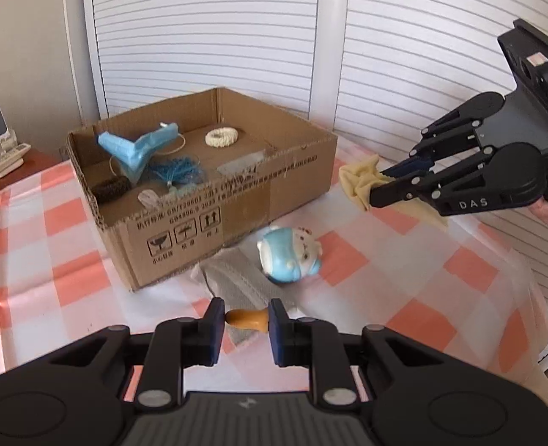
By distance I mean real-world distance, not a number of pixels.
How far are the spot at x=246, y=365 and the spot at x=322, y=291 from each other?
9.5 centimeters

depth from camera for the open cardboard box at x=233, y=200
27.3 centimeters

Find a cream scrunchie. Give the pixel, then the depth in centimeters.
x=222, y=138, 42.2 centimeters

